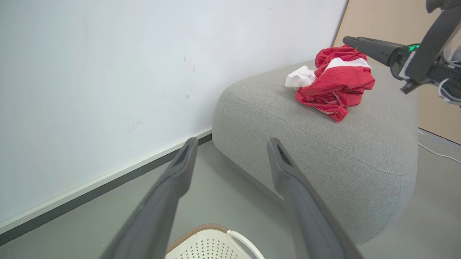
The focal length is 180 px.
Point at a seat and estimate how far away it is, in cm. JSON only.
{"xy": [323, 150], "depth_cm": 39.4}
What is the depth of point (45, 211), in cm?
46.1
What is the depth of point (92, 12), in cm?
34.9
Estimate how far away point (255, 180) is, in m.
0.58
